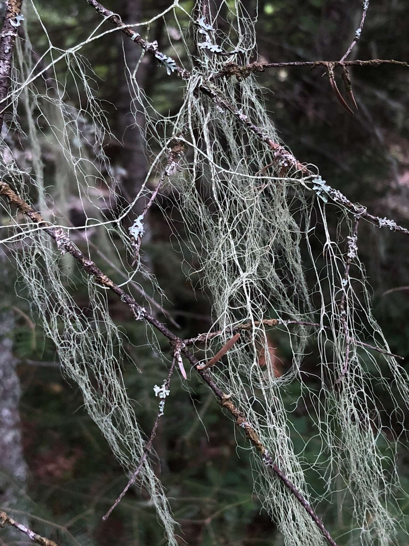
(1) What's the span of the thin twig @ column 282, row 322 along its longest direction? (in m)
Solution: 0.096 m
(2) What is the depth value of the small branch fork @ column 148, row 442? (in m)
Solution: 0.267 m
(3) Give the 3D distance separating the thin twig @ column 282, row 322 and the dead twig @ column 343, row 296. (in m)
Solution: 0.032 m
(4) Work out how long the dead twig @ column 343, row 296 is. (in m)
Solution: 0.073 m
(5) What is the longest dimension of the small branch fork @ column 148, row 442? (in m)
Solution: 0.076 m
